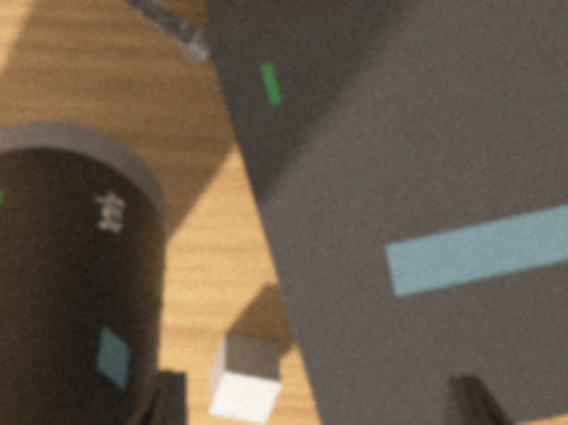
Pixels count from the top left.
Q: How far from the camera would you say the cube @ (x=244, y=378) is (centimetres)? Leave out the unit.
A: 27.4
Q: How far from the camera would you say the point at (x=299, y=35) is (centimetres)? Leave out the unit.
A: 18.4
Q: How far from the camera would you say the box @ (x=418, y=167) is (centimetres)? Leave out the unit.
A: 20.6
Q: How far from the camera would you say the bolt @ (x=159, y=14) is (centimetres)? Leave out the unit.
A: 21.7
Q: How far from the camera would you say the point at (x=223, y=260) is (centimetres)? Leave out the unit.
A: 27.1
